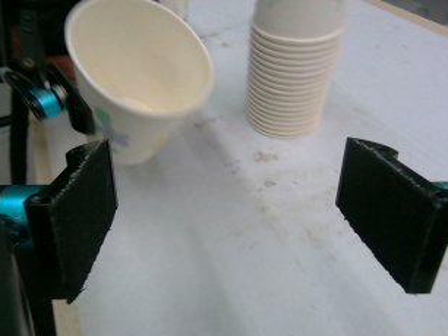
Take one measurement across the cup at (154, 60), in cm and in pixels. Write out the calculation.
Physical span ≈ 7.2 cm
Opposite edges: (83, 95), (199, 40)
Span in pixels = √((199 − 83)² + (95 − 40)²) = 128 px
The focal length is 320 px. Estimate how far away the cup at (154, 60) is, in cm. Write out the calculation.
Depth = focal length × physical span / span in pixels = 320 × 7.2 / 128 = 18.0 cm
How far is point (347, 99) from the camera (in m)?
0.331
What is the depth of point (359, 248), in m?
0.216
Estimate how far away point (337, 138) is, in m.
0.292
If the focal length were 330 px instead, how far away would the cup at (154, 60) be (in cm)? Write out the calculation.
Depth = focal length × physical span / span in pixels = 330 × 7.2 / 128 = 18.6 cm
